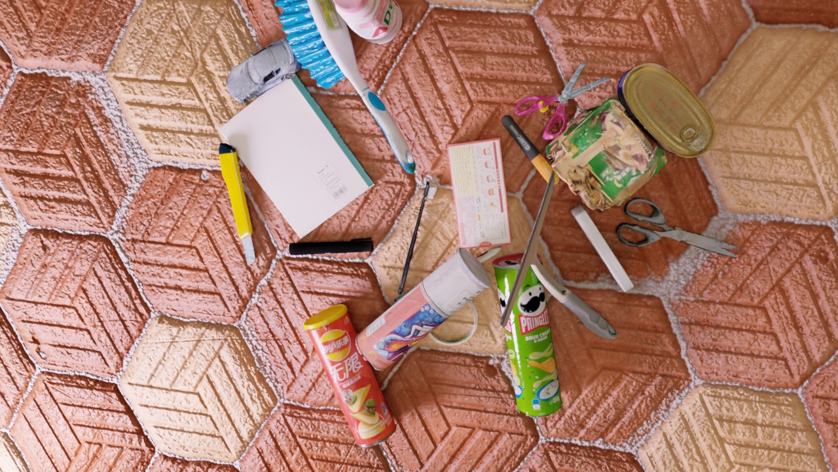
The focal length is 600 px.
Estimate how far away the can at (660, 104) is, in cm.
81.5
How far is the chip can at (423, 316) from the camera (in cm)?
88.8
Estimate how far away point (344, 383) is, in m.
0.901
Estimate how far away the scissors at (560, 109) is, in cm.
82.1
